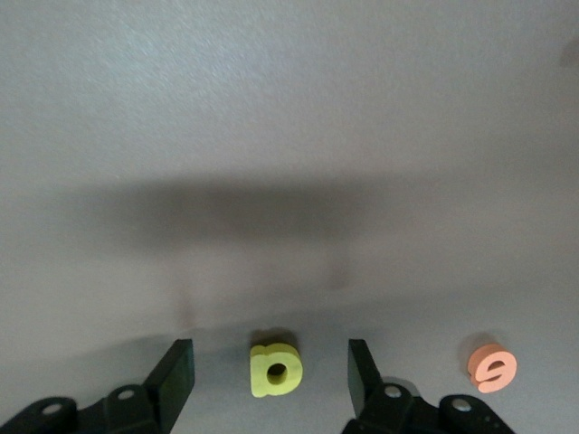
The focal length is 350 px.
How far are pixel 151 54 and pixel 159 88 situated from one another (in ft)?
0.040

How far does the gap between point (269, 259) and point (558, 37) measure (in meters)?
0.165

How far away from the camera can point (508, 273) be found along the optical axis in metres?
0.184

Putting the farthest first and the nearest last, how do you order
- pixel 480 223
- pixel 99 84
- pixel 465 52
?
pixel 480 223, pixel 465 52, pixel 99 84

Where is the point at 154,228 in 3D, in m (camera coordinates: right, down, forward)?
(-0.058, 0.003, 0.146)

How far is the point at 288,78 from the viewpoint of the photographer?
0.142 metres

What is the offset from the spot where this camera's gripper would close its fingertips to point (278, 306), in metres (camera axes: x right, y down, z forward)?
(0.004, -0.022, 0.000)

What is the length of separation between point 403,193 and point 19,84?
0.520 ft

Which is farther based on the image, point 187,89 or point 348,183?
point 348,183

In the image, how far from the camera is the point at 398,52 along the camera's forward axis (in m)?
0.147

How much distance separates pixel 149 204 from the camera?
0.143 m

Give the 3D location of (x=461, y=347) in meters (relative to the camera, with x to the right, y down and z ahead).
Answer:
(0.092, 0.069, 0.190)

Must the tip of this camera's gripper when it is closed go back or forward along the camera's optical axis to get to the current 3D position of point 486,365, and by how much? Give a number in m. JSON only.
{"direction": "forward", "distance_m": 0.026}

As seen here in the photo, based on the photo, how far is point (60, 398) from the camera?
4.17 inches

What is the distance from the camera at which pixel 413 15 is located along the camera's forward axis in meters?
0.144

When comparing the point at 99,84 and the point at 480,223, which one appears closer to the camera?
the point at 99,84

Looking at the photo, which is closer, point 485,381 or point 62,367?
point 62,367

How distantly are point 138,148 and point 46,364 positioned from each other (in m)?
0.103

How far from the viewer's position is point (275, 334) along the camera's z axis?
0.168 m

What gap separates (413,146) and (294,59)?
2.55 inches

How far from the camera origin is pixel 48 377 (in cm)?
15.2

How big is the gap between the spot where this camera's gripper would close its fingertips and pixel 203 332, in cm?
3.3

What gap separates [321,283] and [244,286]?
3.6 cm

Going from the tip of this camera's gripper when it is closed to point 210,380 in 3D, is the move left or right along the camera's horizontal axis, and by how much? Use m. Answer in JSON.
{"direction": "left", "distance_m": 0.029}

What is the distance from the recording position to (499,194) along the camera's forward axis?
0.172m

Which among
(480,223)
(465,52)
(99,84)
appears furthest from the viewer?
(480,223)

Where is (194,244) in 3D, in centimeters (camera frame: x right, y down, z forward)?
(-4.2, 1.0, 15.1)
